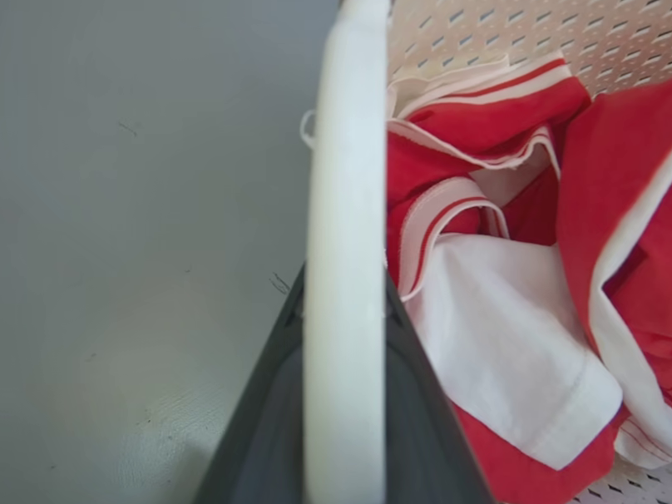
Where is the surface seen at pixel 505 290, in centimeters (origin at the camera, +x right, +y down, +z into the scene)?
(6.6, 1.5, 16.0)

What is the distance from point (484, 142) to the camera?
153mm

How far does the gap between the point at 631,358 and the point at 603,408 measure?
0.021 meters

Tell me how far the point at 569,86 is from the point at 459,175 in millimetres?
52

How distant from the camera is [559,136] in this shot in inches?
6.21

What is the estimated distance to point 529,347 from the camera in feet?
0.517

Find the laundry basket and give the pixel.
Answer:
(589,24)

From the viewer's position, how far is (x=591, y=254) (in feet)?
0.463

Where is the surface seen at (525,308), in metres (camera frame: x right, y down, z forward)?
(0.073, 0.022, 0.158)

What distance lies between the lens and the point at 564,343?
0.511 feet

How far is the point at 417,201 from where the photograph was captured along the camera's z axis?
6.16 inches

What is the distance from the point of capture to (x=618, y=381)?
153mm

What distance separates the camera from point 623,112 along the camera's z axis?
134mm
